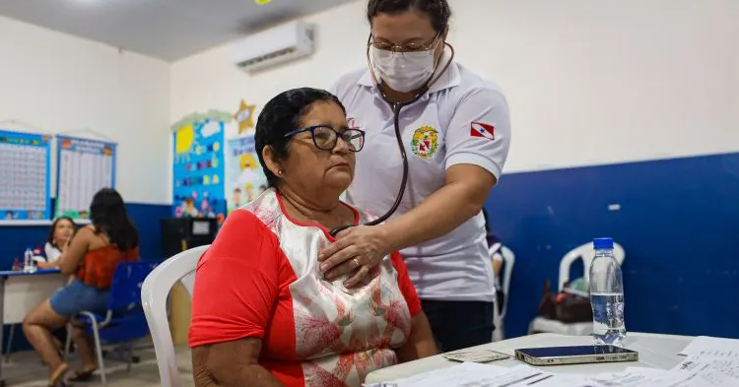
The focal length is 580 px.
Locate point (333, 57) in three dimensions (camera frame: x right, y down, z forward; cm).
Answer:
(-28, -107, 453)

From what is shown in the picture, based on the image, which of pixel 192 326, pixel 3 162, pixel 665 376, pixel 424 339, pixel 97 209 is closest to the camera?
pixel 665 376

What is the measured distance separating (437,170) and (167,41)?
4535mm

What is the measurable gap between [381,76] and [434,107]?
0.53ft

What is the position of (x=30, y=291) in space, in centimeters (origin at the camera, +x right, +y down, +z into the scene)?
(-217, 63, 366)

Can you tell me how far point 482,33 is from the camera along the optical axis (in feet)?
12.3

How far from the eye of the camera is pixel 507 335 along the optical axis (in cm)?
351

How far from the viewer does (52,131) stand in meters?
4.83

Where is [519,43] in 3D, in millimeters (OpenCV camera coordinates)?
(925, -923, 3570)

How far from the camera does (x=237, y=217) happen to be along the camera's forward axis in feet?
3.53

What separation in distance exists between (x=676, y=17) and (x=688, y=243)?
118 cm

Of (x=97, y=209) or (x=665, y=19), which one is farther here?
(x=97, y=209)

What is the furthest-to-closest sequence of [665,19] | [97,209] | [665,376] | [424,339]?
1. [97,209]
2. [665,19]
3. [424,339]
4. [665,376]

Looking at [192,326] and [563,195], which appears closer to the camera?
[192,326]

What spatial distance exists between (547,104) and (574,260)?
36.5 inches

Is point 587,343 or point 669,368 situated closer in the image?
point 669,368

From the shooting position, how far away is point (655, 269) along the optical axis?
303 cm

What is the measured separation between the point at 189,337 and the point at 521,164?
2.89 meters

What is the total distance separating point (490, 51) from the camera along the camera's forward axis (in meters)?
3.71

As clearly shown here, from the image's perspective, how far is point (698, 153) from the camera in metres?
2.94

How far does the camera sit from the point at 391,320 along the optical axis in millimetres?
1146

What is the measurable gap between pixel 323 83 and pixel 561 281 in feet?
7.90

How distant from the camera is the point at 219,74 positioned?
5366 millimetres
